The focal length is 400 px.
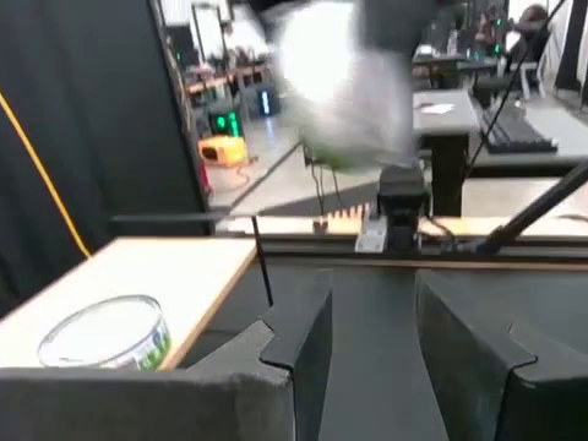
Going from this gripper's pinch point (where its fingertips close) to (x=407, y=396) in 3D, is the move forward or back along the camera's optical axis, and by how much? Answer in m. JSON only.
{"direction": "forward", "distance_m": 0.323}

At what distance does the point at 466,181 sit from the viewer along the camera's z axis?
1.032m

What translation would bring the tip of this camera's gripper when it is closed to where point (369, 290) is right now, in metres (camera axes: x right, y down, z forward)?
(0.100, 0.092, 0.517)

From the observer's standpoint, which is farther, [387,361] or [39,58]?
[39,58]

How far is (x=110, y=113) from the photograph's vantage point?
1.763 meters

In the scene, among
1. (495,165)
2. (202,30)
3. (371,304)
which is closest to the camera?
(371,304)

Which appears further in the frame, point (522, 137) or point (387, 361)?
point (522, 137)

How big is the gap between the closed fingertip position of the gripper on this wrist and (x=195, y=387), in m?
0.078

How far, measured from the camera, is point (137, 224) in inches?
75.48

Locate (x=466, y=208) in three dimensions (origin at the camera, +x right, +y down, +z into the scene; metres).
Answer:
(0.467, -0.031, 1.030)

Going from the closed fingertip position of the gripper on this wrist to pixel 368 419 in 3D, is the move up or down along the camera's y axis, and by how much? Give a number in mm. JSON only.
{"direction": "down", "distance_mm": 192}

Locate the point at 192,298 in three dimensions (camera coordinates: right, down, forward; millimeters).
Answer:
(-97, 76, 399)

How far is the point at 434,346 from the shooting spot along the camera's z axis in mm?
87

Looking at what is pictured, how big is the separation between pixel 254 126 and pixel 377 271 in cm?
548.1

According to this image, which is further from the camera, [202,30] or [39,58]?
[202,30]

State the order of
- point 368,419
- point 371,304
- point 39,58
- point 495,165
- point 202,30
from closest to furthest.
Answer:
point 368,419, point 371,304, point 495,165, point 39,58, point 202,30

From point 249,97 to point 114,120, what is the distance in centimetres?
433.0

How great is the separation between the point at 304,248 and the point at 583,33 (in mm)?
5886

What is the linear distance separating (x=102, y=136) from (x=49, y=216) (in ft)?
1.270

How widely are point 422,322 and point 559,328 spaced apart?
1.687 ft

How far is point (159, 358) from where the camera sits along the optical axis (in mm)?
312

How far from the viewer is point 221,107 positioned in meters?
5.395

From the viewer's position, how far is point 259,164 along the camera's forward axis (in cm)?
452.5

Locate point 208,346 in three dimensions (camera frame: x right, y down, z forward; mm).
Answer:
(-117, 176, 566)

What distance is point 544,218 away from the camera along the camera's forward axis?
75.5 cm

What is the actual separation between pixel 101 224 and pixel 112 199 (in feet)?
0.401

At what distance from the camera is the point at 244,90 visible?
577.2 centimetres
